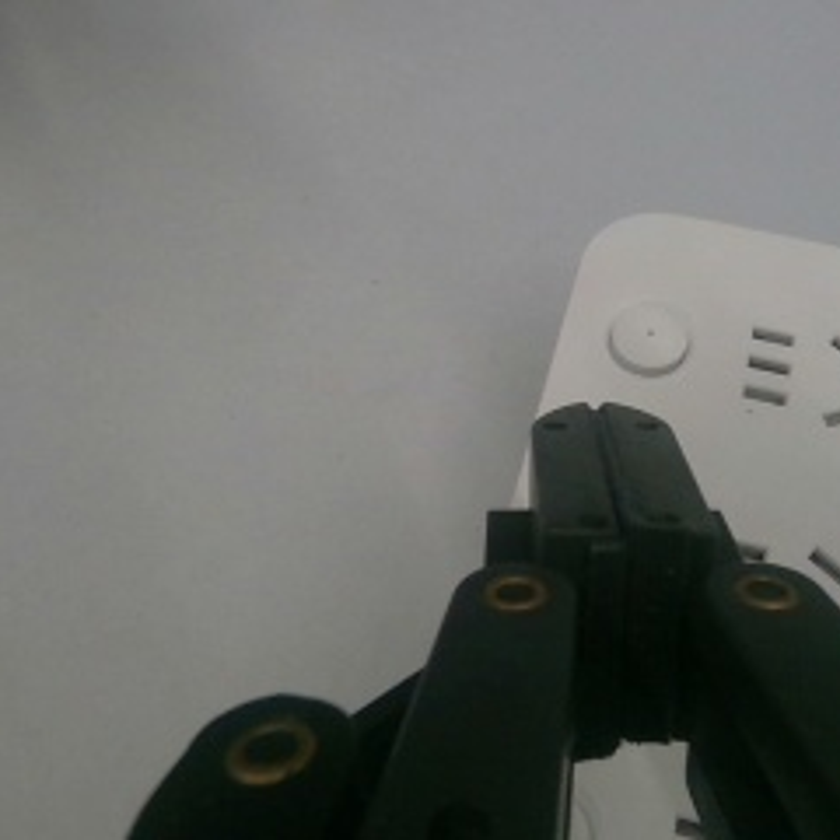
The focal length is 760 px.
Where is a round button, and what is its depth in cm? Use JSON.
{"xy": [649, 341], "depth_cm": 13.9}
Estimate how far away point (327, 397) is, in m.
0.171
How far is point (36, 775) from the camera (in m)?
0.136
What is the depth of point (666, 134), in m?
0.209
